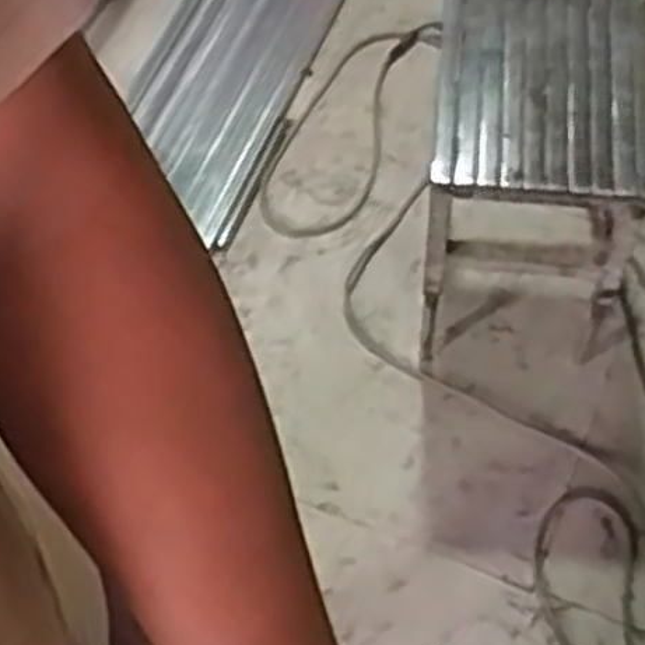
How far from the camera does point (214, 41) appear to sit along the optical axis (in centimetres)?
203.0

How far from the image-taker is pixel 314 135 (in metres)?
1.843

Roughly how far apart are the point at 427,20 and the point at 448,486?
834mm

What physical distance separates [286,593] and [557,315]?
4.036ft

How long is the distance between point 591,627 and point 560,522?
0.139 meters

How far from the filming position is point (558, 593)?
139.3 cm

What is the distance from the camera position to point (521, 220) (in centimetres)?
177.0

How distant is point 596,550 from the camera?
1.410 meters

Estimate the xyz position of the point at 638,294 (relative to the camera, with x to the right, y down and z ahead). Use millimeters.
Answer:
(459, -39, 1619)

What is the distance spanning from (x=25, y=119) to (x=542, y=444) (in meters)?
1.215

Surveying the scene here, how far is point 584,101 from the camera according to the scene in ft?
4.370

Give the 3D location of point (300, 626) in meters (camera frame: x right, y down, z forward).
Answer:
(-0.008, 0.117, 0.422)

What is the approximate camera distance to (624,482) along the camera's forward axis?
1.447 metres

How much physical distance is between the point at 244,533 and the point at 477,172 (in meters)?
0.953

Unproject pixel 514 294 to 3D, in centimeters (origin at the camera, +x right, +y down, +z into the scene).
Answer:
(27.7, -3.8, 161.2)

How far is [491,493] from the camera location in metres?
1.474

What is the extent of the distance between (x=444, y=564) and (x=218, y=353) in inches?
43.87

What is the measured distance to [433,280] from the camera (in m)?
1.437
